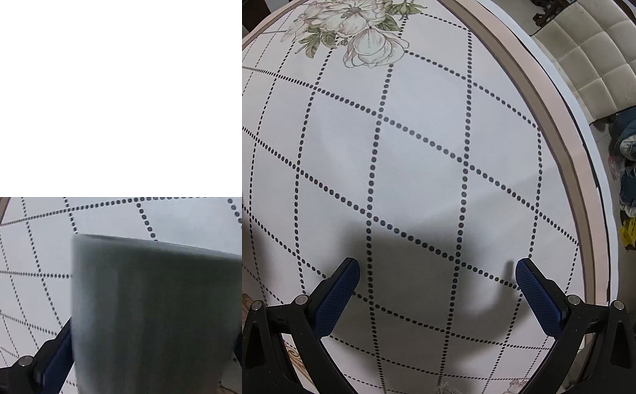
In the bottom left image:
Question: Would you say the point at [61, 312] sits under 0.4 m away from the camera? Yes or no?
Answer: Yes.

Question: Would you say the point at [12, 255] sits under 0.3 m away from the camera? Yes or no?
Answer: Yes.

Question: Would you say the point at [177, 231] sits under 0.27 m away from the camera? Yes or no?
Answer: Yes.

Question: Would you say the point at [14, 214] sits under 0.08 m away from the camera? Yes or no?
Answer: No.

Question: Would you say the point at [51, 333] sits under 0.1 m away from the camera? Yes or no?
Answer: No.

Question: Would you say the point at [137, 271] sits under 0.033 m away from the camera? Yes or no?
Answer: No.

